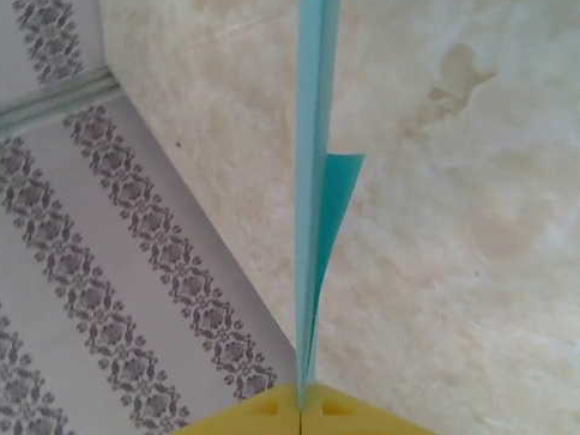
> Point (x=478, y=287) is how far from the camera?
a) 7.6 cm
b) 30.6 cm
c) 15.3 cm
b
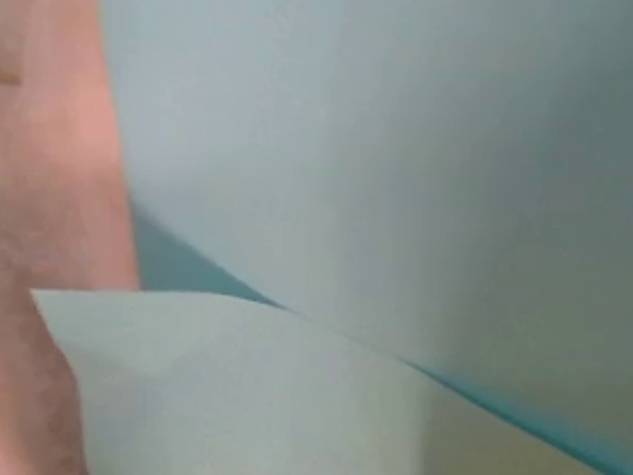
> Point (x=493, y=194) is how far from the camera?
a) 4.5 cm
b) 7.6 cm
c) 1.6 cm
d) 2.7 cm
b
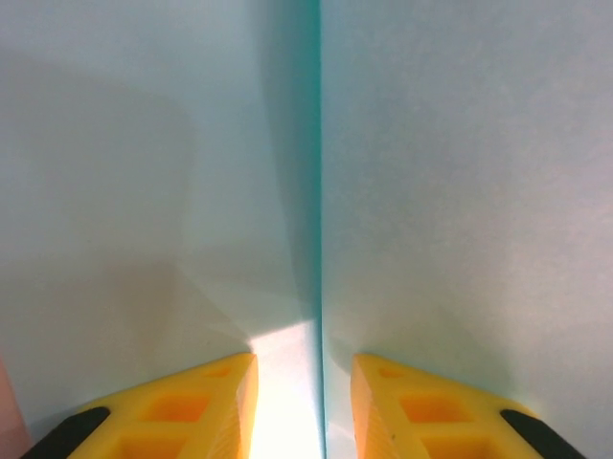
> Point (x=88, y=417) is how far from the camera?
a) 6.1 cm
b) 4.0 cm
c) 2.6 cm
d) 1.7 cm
a
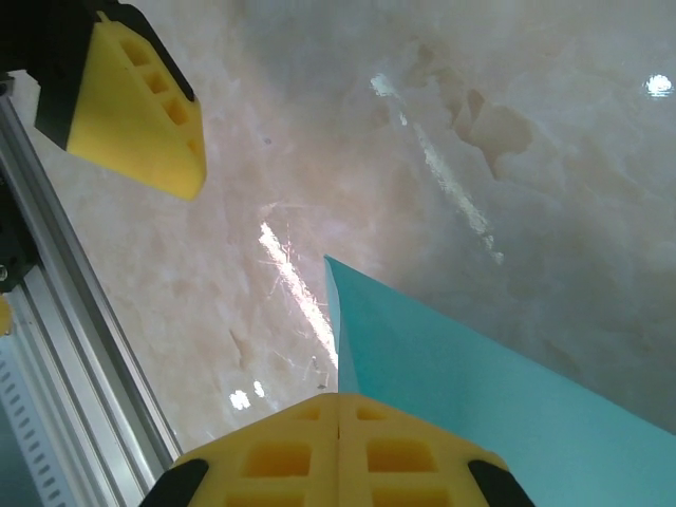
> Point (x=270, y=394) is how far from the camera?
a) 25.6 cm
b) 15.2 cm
a
